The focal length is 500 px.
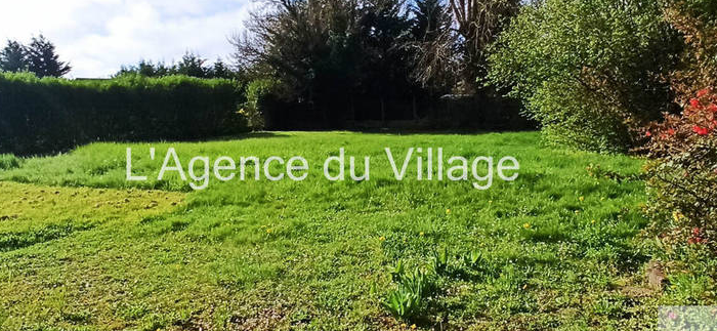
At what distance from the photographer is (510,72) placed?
481 inches

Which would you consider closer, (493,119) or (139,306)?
(139,306)

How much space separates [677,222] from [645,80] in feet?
23.7

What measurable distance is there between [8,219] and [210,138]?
39.5ft

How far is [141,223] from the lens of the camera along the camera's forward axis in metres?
5.67

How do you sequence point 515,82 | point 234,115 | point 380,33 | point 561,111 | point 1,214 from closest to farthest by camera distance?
point 1,214, point 561,111, point 515,82, point 234,115, point 380,33

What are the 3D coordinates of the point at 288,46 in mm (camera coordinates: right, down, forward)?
(-3764, -6246, 25804)

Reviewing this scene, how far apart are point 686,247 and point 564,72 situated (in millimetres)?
7744

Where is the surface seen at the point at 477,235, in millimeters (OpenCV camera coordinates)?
(1167, 693, 5033)

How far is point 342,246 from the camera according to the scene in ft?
15.7

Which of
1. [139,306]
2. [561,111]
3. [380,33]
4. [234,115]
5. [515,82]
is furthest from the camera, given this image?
[380,33]

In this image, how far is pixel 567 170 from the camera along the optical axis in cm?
790

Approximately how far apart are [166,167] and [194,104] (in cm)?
983

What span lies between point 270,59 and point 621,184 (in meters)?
21.7

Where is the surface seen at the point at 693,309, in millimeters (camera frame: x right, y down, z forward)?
(1715, 744, 2693)

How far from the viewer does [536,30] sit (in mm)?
11097

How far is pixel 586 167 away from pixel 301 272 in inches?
226

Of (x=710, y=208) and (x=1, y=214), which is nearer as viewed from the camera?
(x=710, y=208)

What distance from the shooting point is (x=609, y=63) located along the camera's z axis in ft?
30.0

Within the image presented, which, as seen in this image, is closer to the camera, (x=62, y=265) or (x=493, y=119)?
(x=62, y=265)

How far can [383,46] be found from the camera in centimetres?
2695

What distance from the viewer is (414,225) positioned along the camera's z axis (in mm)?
5359

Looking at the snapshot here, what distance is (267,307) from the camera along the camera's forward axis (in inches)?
136
